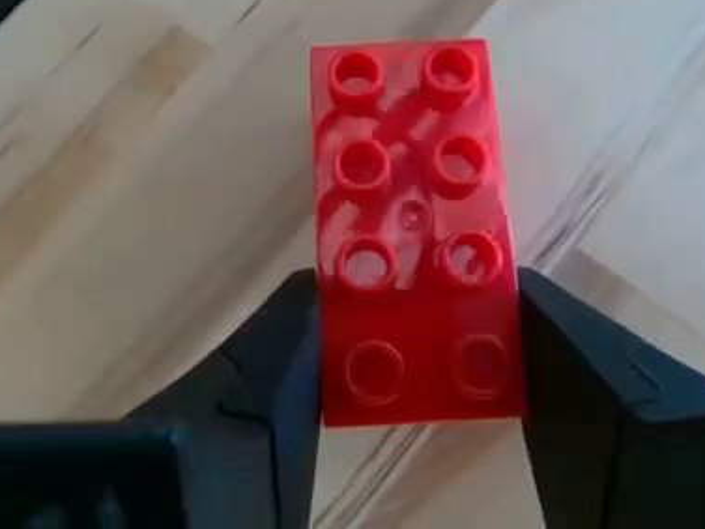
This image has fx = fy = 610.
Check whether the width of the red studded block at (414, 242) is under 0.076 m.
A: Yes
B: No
A
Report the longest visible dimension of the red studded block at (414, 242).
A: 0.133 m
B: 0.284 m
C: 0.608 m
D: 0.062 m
D
